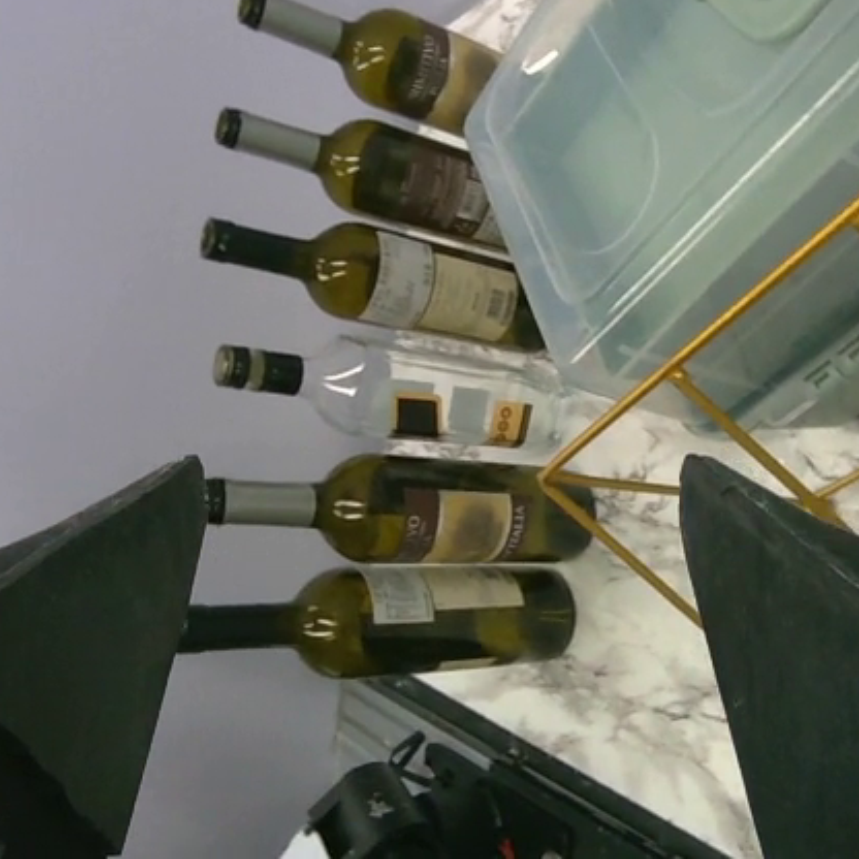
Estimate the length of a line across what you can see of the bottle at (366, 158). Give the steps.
Real size: about 6.9 cm
Opposite edges: (352, 211), (377, 122)
Size in the image = sqrt((377 - 352)^2 + (211 - 122)^2) = 92 px
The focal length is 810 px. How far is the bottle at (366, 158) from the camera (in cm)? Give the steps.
Distance = focal length * real size / size in the image = 810 * 6.9 / 92 = 60.8 cm
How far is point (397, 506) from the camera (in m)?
0.520
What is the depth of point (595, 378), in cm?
34.6
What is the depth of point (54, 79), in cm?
77.1
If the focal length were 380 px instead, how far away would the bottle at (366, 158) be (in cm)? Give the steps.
Distance = focal length * real size / size in the image = 380 * 6.9 / 92 = 28.5 cm
